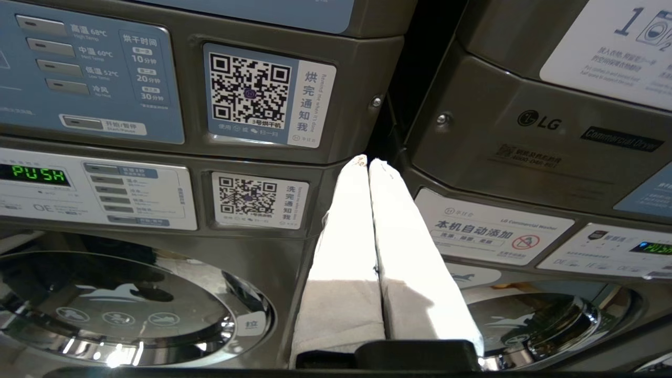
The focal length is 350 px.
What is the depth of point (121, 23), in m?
0.230
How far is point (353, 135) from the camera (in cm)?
32.9
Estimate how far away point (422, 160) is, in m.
0.361
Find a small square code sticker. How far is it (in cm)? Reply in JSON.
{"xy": [258, 201], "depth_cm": 37.9}
